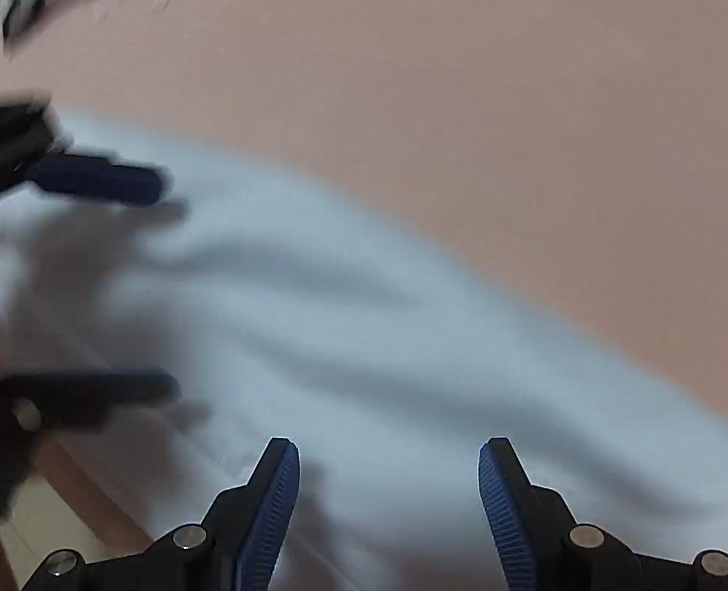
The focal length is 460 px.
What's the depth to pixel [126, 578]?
0.062 m
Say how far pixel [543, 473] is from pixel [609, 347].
0.051 m
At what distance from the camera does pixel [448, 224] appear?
0.173 m
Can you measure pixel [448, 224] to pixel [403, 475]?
0.094 m
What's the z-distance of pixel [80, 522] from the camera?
0.146 m
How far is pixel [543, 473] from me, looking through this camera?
0.133 m
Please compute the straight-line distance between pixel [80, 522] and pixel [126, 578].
0.121 m
